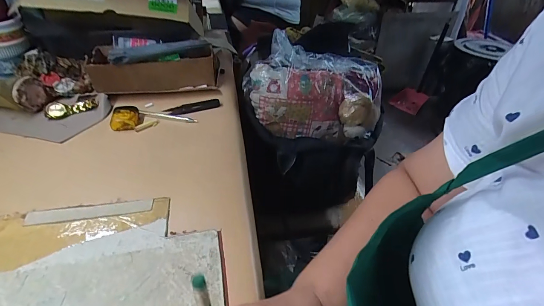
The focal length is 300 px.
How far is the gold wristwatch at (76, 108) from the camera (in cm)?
50.1
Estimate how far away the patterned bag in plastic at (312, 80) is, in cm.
63.0
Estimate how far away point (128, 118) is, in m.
0.47
